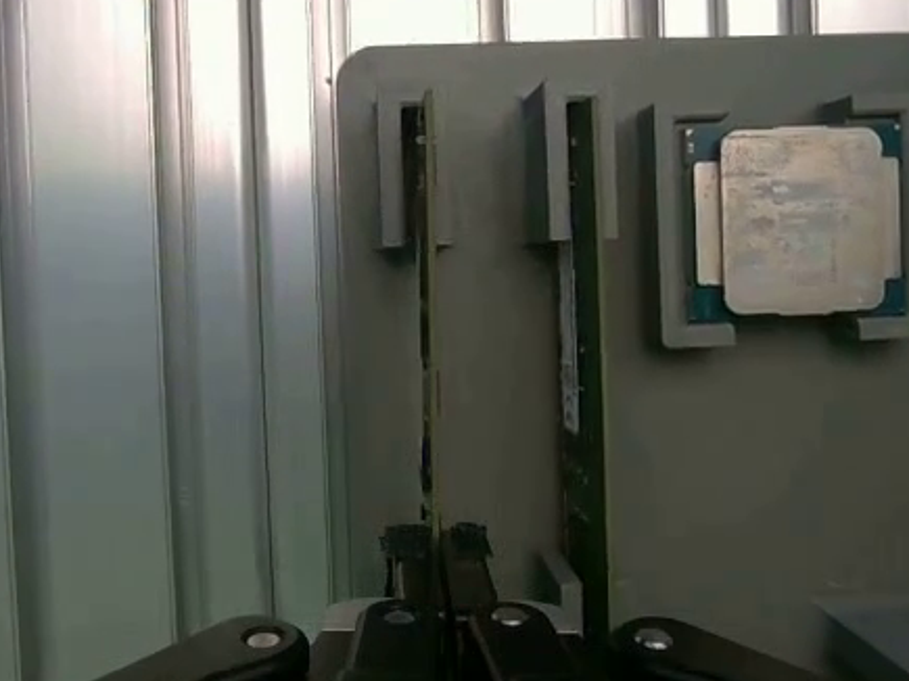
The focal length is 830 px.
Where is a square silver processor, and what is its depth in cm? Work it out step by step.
Position in the image: (799, 186)
Edges: (804, 127), (810, 315)
Apparent span = sqrt((810 - 804)^2 + (315 - 127)^2) = 188 px
Real span: about 4.3 cm
Distance = focal length * real span / apparent span = 830 * 4.3 / 188 = 19.0 cm
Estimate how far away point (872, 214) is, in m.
0.187
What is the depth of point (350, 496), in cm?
20.4
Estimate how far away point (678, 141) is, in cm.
18.9
